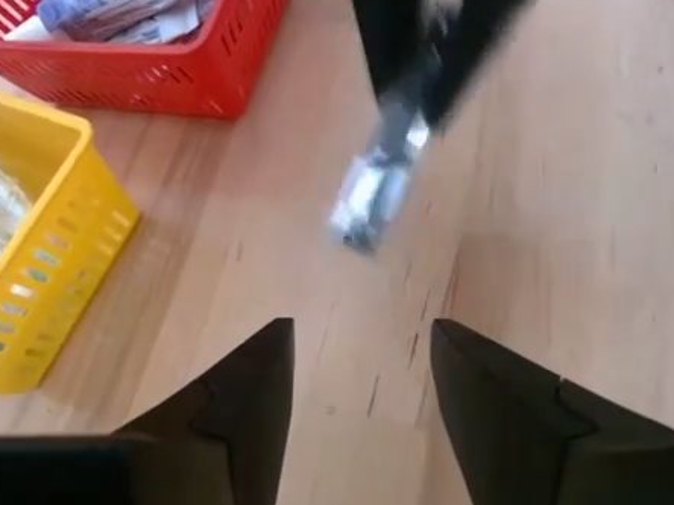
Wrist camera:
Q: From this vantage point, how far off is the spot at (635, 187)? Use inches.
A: 7.0 inches
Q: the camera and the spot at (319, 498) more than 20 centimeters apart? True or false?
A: false
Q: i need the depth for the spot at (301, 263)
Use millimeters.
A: 195 millimeters
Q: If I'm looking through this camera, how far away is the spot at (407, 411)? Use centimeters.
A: 16.4 centimeters
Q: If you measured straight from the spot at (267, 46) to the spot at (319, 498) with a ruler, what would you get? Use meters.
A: 0.200 meters
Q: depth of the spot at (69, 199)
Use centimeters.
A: 17.2 centimeters
